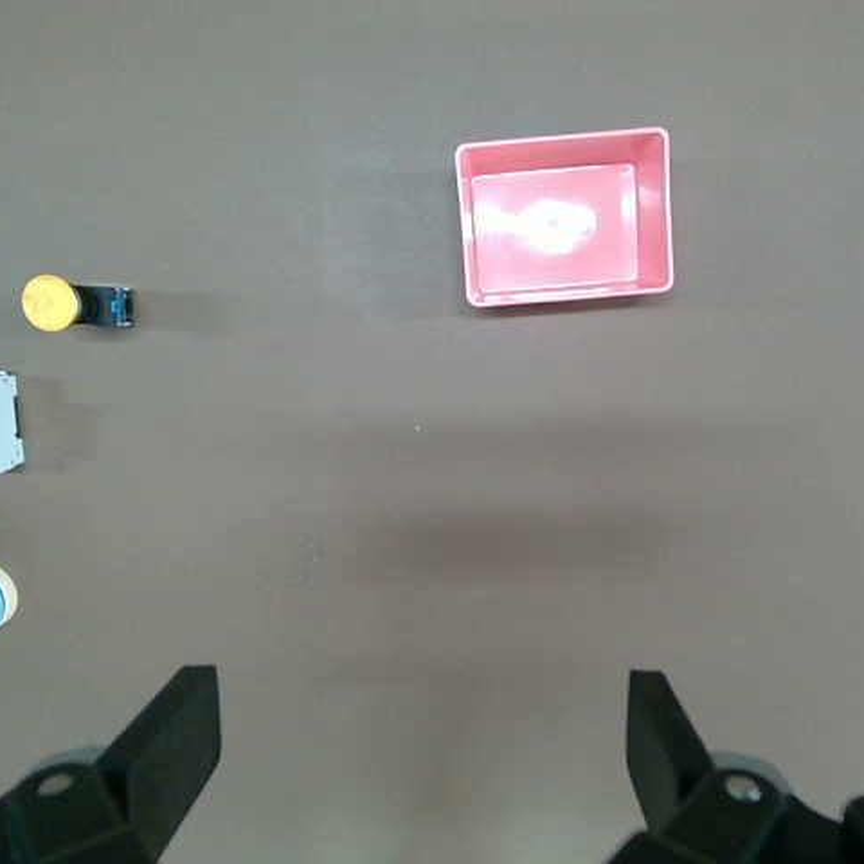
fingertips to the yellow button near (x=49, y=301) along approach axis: 0.332 meters.
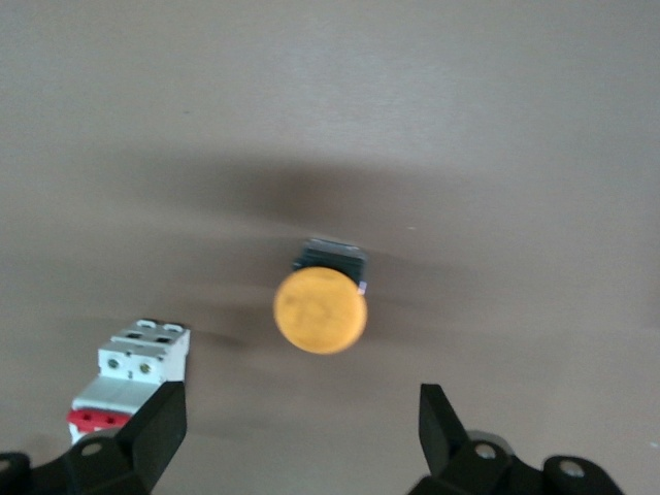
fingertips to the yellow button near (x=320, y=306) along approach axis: 0.009 meters.
